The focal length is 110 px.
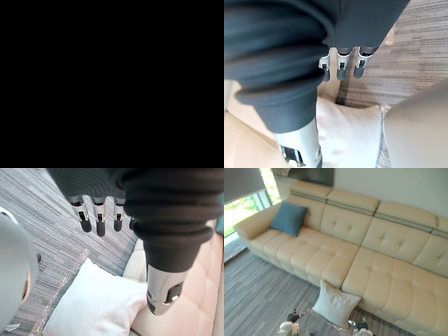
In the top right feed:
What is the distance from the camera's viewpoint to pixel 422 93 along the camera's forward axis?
155 mm

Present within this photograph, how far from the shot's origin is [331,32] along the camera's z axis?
0.064 meters

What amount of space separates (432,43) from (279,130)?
0.685 m

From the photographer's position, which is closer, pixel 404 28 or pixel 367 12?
pixel 367 12

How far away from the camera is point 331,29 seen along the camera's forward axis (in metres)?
0.061

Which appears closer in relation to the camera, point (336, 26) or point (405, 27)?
point (336, 26)

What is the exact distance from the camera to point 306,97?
0.211 feet

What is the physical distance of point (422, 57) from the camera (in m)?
0.491

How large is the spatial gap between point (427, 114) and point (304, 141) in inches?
6.01

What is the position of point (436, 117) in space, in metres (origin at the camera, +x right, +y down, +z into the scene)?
(0.125, 0.035, 0.126)

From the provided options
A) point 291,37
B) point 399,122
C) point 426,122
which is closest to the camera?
point 291,37

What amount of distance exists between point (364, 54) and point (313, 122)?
0.104 m

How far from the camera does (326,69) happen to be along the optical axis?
0.149 m

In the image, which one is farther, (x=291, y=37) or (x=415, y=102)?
(x=415, y=102)

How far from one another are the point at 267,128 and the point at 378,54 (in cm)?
63.6

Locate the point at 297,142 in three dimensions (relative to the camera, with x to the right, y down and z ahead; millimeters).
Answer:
(-24, 36, 71)

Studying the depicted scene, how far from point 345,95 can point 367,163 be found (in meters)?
0.353

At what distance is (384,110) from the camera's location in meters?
0.537

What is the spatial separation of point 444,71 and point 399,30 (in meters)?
0.283

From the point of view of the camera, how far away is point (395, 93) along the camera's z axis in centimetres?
52.5

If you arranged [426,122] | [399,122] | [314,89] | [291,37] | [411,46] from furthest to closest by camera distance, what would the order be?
[411,46]
[399,122]
[426,122]
[314,89]
[291,37]

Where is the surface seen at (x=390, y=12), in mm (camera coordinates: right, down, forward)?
(35, -47, 65)

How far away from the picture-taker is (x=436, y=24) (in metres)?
0.479
